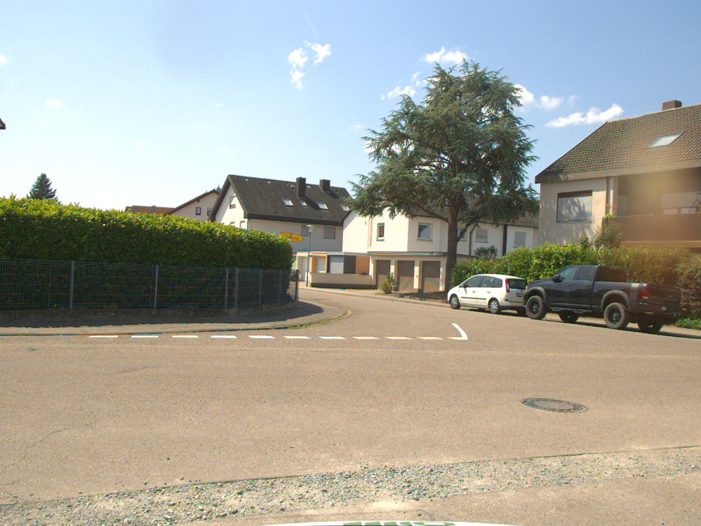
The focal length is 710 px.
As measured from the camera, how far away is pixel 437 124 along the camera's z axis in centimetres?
3755

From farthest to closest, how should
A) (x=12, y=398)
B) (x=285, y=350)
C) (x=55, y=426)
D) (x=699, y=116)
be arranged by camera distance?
(x=699, y=116) > (x=285, y=350) > (x=12, y=398) > (x=55, y=426)

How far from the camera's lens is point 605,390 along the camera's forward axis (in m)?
9.23

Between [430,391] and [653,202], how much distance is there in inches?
1192

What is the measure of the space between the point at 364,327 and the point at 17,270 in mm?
8180

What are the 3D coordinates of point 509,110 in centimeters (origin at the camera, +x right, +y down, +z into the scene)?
(915, -833, 4044)

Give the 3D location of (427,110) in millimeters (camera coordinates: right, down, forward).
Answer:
(4386, -8246, 40057)

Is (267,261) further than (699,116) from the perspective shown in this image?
No

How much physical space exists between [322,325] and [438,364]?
853 cm

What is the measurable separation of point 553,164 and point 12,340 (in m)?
33.9

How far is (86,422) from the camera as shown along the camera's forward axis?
20.3 ft

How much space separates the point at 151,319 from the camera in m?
17.2

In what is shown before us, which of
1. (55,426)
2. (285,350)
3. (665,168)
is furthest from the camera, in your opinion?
(665,168)

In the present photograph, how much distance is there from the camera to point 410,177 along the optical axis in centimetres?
3740

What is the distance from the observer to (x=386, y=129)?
41996mm

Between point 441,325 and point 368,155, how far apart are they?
82.2 ft

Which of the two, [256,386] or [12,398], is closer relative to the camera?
[12,398]

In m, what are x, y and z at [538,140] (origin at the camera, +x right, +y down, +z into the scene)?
(10.85, -6.73, 40.75)

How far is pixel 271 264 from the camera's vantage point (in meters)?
23.1

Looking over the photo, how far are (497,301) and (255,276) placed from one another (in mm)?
11822

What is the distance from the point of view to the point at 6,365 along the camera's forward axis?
8794mm

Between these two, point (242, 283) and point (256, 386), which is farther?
point (242, 283)

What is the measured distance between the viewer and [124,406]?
6.80m
